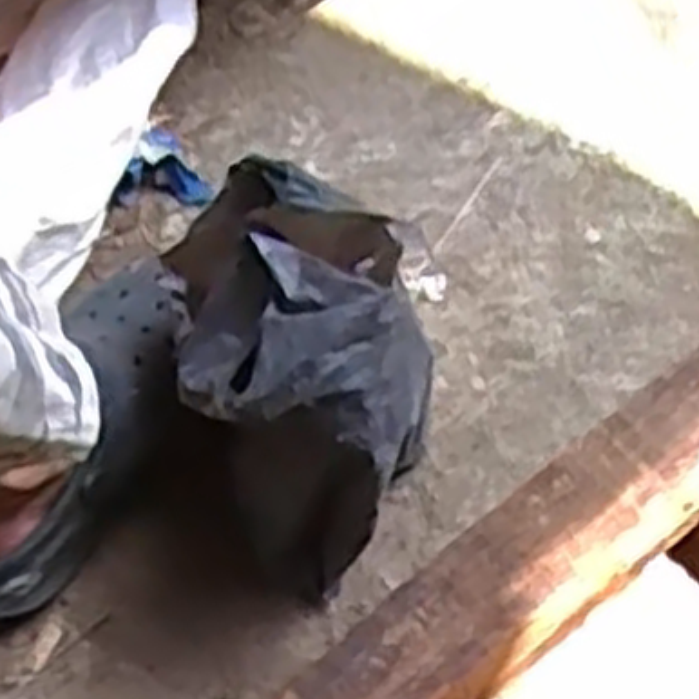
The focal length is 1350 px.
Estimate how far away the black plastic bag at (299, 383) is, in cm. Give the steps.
Opposite edges: (235, 163), (338, 587)
True span: about 24.3 cm
Span in pixels = sqrt((338 - 235)^2 + (587 - 163)^2) = 436 px
Depth = focal length * true span / span in pixels = 1350 * 24.3 / 436 = 75.2 cm
